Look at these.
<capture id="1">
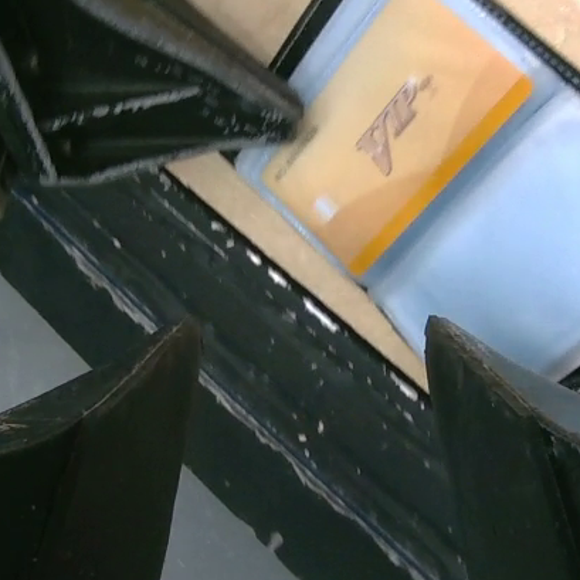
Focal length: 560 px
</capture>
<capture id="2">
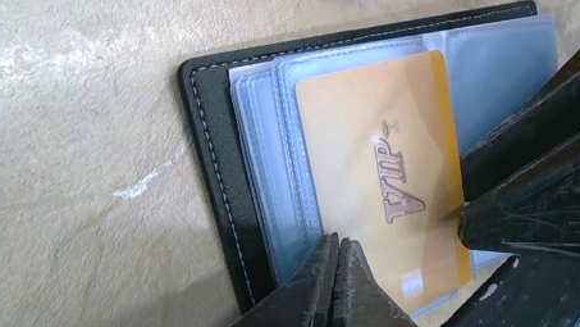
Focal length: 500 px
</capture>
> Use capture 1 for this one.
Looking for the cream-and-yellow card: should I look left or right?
right
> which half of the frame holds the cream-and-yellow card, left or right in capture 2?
right
